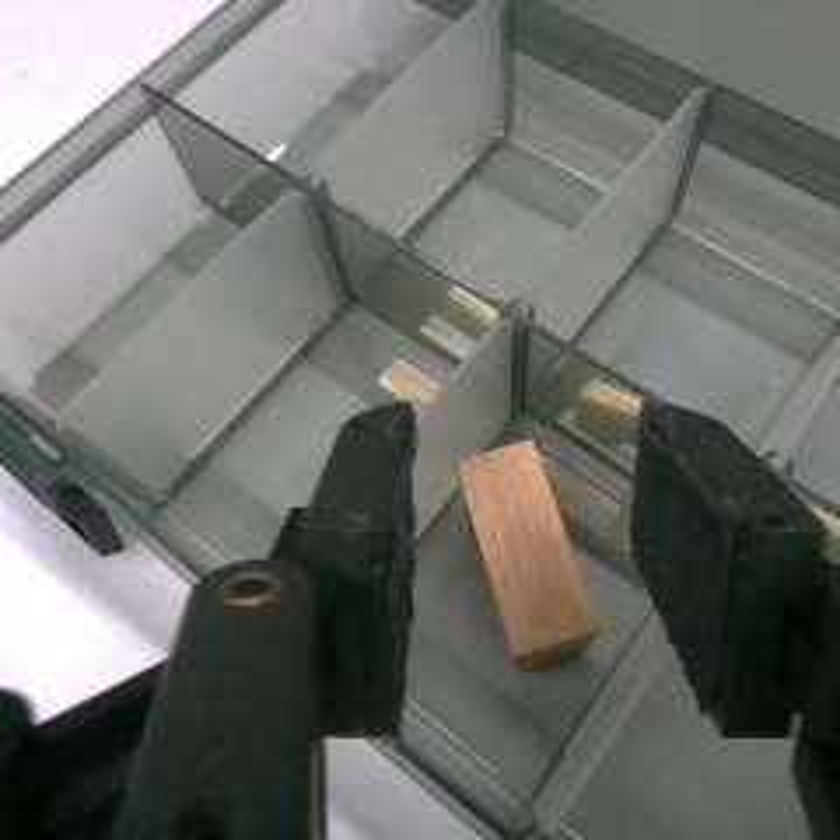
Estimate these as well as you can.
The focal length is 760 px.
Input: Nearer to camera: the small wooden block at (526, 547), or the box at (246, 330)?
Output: the small wooden block
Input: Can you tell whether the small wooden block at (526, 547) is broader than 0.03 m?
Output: No.
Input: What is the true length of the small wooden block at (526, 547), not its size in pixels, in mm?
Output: Roughly 36 mm.
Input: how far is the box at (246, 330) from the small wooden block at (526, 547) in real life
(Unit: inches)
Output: Approximately 2.8 in.
